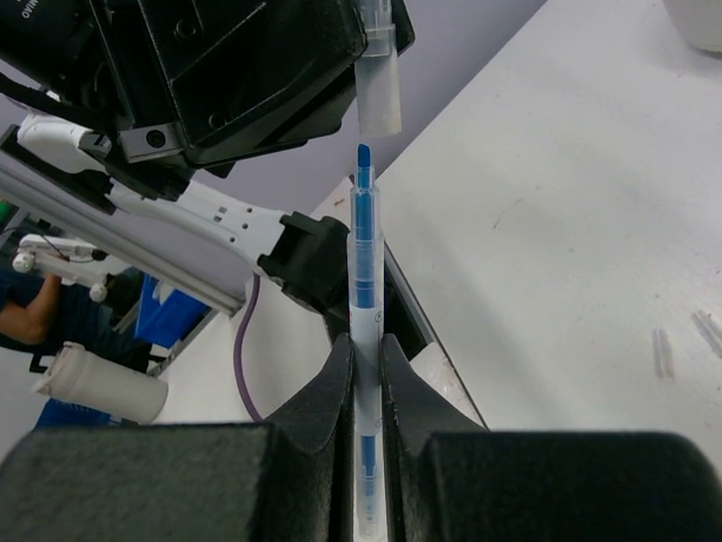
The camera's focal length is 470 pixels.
What's the length of the vector from the point at (565, 35) to the blue pen located at (364, 243) (centimeters)? 57.1 centimetres
How far is the point at (670, 60) from where the picture was taken (centimeters)? 42.3 centimetres
Let me know whether the blue pen located at (364, 243) is farther from the camera than 5 centimetres. Write 1 for yes and 0 for no. 1
Let me know the depth of the point at (565, 35). [centimeters] 55.6 centimetres
Which one's further back, the point at (389, 212) or the point at (555, 308)? The point at (389, 212)
Of the point at (671, 207) and the point at (116, 390), which sits deeper in the scene? The point at (116, 390)
what is distance of the point at (581, 421) to the camera
[centimeters] 32.1 centimetres
Now find how far the point at (389, 212) is from the point at (581, 421). [centimeters] 38.7 centimetres
